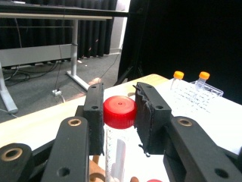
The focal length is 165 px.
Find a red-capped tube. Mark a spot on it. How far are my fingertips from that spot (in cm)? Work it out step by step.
Where the fingertips would meet: at (118, 102), depth ≈ 11.4 cm
Red-capped tube: at (118, 125), depth ≈ 9.0 cm
Forward = object depth - fingertip depth = 9.0 - 11.4 = -2.4 cm
Right of the fingertips ≈ -0.1 cm
Down from the fingertips ≈ 1.1 cm
Straight-line distance = sqrt(forward^2 + right^2 + down^2) = sqrt((-2.4)^2 + (-0.1)^2 + 1.1^2) = 2.6 cm
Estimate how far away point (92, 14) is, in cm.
114.6
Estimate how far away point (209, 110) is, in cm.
48.7
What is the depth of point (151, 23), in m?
1.42
